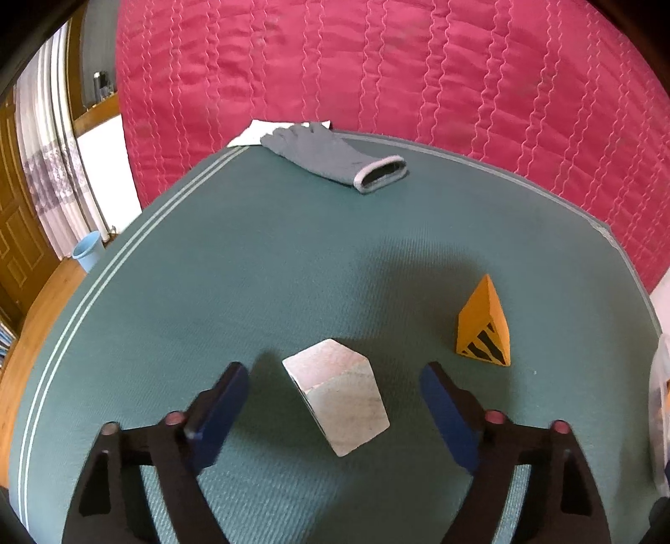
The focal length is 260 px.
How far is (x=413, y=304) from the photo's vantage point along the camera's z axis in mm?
160

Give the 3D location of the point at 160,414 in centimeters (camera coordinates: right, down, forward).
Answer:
(-9.6, 6.5, 10.5)

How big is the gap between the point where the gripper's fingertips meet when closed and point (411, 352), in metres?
0.044

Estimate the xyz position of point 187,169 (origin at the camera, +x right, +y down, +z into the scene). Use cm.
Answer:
(-34.5, -28.9, 47.5)

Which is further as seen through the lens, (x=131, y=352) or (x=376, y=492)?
(x=131, y=352)

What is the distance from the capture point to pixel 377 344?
0.142m

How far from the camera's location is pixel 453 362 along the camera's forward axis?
0.444 ft

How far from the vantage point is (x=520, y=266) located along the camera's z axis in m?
0.193

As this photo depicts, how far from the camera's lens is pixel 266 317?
149 millimetres

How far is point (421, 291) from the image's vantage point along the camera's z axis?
0.549 ft

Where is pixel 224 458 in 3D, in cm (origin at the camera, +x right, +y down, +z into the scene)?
(-5.4, 7.8, 9.7)

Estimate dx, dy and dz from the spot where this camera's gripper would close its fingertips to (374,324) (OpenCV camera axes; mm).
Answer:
(23, -17, 19)

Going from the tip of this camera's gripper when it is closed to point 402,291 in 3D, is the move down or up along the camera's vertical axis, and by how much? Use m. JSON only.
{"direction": "up", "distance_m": 0.037}

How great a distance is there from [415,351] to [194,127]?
0.577 metres

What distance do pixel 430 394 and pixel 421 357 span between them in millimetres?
43

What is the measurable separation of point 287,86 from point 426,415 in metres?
0.490

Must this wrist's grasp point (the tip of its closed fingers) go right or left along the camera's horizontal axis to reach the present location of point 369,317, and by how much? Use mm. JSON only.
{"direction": "right", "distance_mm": 20}

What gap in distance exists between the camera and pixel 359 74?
303 mm

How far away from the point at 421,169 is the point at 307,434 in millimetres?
319

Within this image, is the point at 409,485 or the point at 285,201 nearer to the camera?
the point at 409,485

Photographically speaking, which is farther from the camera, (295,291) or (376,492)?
(295,291)

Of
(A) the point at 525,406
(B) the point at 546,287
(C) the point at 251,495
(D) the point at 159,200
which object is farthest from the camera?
(D) the point at 159,200

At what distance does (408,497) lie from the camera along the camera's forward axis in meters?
0.090

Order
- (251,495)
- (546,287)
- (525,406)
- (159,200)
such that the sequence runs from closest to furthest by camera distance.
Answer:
(251,495), (525,406), (546,287), (159,200)

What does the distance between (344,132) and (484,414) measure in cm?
43.4

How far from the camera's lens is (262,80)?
0.325 m

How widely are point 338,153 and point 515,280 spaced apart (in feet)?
0.737
